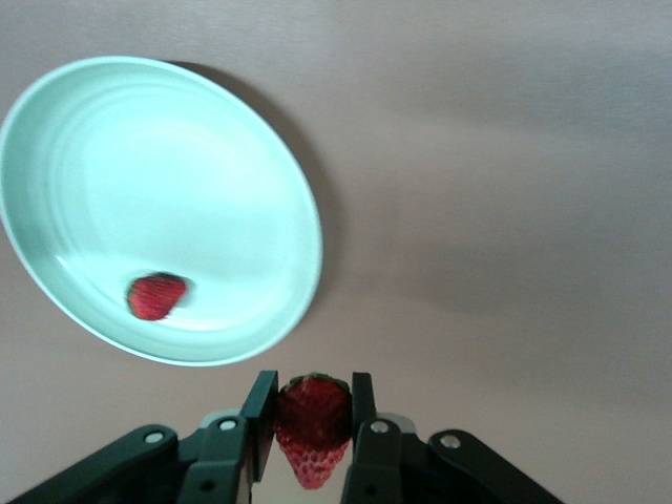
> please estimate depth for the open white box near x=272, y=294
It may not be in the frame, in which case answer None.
None
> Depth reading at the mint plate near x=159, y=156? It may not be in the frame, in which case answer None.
I'd say 246 millimeters.
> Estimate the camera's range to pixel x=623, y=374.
I'd say 283 millimeters.
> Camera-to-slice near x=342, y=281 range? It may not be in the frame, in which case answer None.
None
